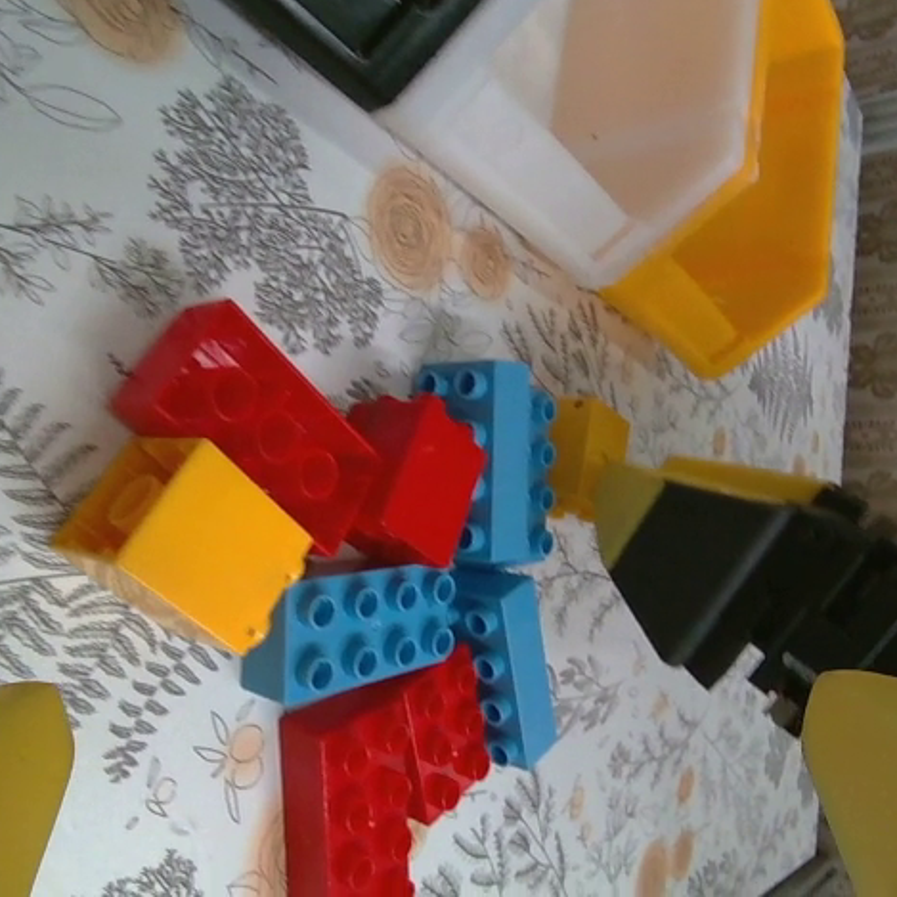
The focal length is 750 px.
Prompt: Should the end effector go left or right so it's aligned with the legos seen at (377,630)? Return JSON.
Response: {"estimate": "left"}

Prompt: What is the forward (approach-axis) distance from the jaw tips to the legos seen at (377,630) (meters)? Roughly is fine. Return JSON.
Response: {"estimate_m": 0.10}

